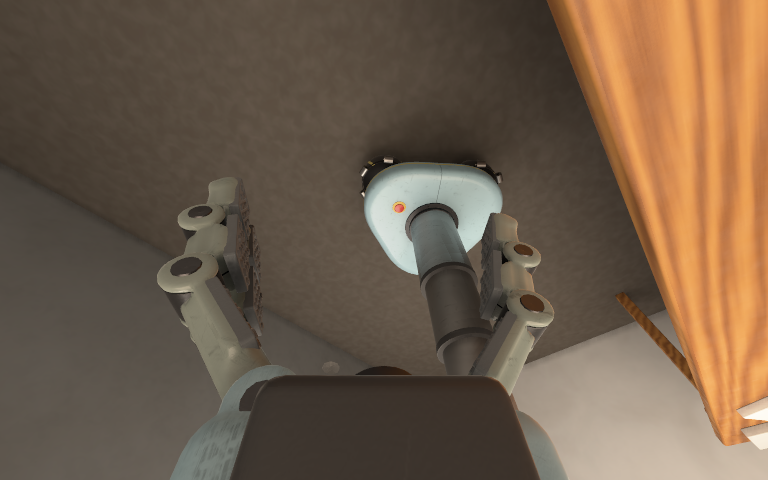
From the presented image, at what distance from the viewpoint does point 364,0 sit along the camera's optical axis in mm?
852

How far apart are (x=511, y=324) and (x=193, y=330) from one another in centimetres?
9.1

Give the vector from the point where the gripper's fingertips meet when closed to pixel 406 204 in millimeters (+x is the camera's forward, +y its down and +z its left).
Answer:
(844, -115, -85)

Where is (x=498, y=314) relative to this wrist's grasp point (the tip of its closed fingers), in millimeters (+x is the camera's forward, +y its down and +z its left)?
(-37, 38, -50)

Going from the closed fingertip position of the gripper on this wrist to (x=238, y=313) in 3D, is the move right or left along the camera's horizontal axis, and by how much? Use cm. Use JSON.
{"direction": "left", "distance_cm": 3.0}

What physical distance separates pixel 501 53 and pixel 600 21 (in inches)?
30.64

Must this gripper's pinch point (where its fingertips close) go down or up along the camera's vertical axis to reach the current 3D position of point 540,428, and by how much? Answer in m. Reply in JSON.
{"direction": "down", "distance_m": 0.044}

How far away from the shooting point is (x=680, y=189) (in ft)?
1.388

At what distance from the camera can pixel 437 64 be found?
95.9cm

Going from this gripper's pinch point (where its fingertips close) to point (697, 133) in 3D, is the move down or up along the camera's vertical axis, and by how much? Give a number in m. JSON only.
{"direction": "up", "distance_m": 0.131}

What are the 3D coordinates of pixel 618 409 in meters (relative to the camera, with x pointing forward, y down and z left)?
(1.701, 1.021, -1.413)

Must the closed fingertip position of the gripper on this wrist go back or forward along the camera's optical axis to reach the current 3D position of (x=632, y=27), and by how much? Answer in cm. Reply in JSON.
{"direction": "forward", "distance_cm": 15.5}

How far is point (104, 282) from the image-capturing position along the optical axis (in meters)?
1.159

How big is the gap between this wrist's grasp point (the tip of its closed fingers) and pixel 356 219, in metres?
1.194

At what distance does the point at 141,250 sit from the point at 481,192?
1541 millimetres

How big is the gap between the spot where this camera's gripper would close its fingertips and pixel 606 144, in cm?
44.0

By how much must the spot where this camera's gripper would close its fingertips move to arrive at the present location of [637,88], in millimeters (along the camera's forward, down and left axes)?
(191, -172, -308)

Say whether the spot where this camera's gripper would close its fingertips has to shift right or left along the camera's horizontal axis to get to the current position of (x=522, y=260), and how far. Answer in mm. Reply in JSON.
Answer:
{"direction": "right", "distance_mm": 62}

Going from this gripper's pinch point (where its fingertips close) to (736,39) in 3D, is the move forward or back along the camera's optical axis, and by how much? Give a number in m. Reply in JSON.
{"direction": "forward", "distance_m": 0.164}

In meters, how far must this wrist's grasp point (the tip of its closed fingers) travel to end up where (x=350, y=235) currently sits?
1.250
